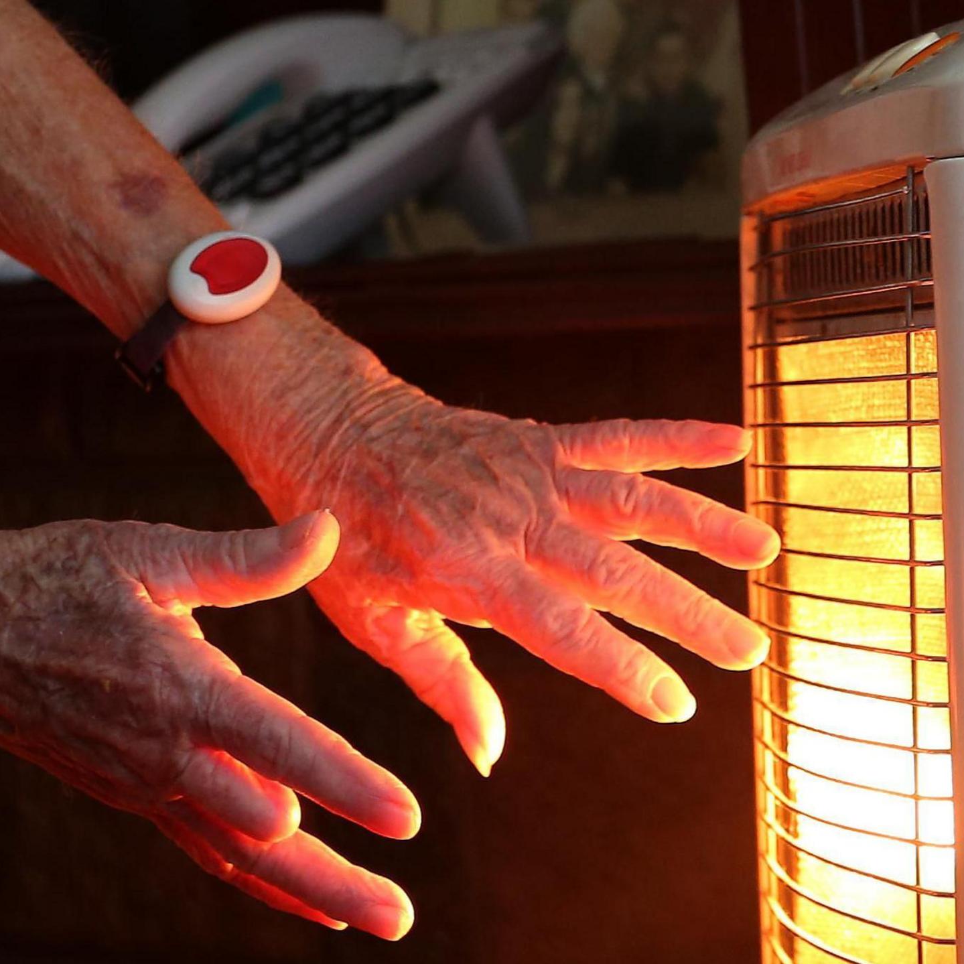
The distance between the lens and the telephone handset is 93 cm.
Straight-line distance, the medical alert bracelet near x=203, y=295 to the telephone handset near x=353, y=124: 28 cm.
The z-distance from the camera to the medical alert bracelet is 67 cm.
